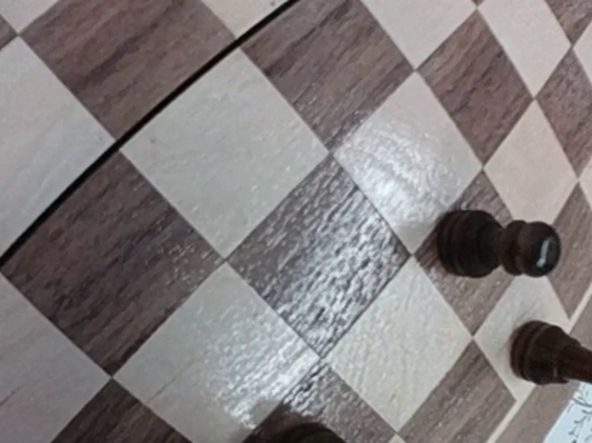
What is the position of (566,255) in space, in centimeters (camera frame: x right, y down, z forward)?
(8.1, 0.9, 13.0)

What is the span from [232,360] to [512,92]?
3.87 inches

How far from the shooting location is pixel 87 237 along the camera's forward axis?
3.16 inches

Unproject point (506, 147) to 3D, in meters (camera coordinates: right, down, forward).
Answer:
(0.055, -0.020, 0.119)

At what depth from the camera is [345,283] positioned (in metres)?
0.100

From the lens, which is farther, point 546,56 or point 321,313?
point 546,56

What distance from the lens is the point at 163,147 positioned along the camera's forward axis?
0.281ft

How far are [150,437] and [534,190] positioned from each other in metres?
0.113

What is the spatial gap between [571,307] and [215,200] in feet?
0.368

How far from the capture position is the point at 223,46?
0.294 feet

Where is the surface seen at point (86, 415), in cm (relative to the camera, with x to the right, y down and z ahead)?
(-3.9, 3.6, 8.0)

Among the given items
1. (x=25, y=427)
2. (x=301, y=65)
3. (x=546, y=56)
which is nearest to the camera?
(x=25, y=427)

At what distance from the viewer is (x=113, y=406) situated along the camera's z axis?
82mm

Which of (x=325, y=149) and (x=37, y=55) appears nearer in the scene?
(x=37, y=55)

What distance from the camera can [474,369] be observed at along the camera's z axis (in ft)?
0.380

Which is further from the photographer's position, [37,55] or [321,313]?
[321,313]

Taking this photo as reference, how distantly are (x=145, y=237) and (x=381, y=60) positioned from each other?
0.063m

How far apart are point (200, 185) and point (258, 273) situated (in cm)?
2.0

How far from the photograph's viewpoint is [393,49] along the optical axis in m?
0.105

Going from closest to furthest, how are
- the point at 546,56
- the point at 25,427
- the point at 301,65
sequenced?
the point at 25,427 < the point at 301,65 < the point at 546,56

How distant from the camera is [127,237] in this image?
8.3 centimetres

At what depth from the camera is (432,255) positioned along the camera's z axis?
0.358 feet

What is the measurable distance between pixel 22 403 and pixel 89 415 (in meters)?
0.013
